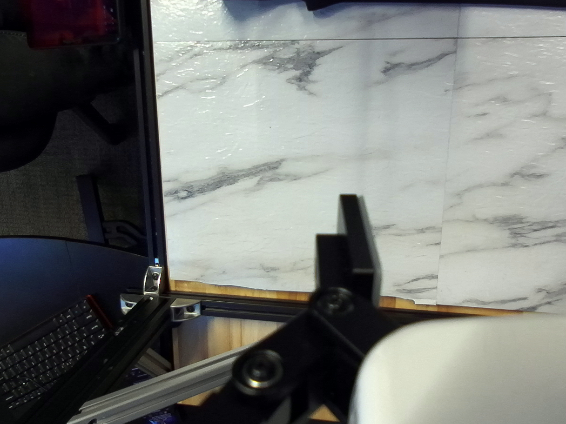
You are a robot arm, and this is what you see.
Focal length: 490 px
Input: What distance separates the spot at (85, 407) from the keyboard near (45, 350)? Round it.
Output: From the spot at (85, 407) to the keyboard near (45, 350) it is 55 cm.
Input: Any idea how far the spot at (513, 225) is from the spot at (52, 240)? Round it.
Output: A string stretched from the spot at (513, 225) to the spot at (52, 240) would measure 70 cm.
Input: Which one is more distant from the lens: the spot at (513, 225) or the spot at (52, 240)?
Output: Between the spot at (52, 240) and the spot at (513, 225), the one that lies farther from the camera is the spot at (52, 240).
Input: How far off is the spot at (265, 62) from whoever took this picture? Round it.
Output: The range from the camera to the spot at (265, 62) is 50 cm.
Input: Quick one: depth of the keyboard near (45, 350)? Round it.
Output: The range from the camera to the keyboard near (45, 350) is 87 cm.
